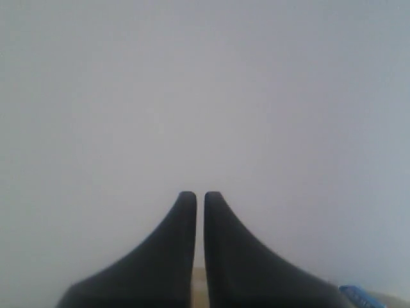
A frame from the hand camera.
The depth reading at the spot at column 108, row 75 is 35.4 cm.
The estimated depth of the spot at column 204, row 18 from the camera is 34.6 cm.
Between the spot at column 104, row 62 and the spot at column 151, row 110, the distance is 7.3 cm.
